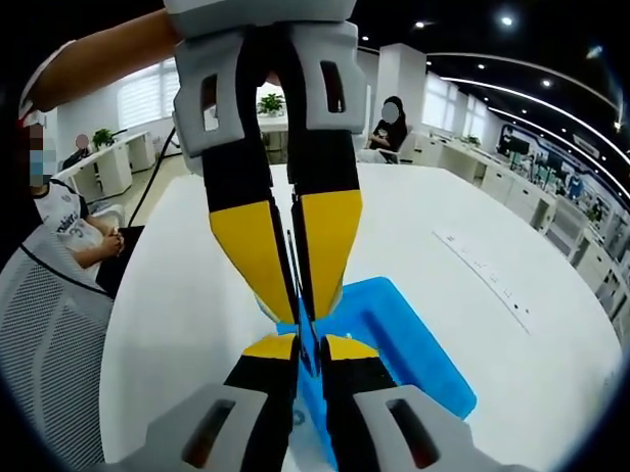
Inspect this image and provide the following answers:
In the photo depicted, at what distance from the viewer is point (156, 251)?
11.34 inches

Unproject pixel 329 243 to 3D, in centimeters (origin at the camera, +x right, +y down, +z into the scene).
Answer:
(0.5, 0.3, 7.3)

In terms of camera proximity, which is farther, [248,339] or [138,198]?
[138,198]

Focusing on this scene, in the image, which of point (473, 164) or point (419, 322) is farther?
point (473, 164)

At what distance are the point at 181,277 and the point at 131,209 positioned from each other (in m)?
2.54

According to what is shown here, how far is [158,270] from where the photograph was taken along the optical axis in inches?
10.09

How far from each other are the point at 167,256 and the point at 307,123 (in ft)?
1.05

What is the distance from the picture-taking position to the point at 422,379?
0.15 meters

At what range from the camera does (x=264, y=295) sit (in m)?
0.07

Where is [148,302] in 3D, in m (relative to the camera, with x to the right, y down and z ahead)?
(-0.214, 0.086, 0.208)

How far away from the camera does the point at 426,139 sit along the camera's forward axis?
8.742 feet

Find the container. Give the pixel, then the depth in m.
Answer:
[418,340], 0.165 m

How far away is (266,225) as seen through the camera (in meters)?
0.07

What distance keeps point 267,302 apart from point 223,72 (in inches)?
3.62

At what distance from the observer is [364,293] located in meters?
0.21

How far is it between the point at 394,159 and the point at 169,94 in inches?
164.62

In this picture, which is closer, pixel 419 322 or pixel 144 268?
pixel 419 322

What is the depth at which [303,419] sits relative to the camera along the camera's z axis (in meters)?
0.14
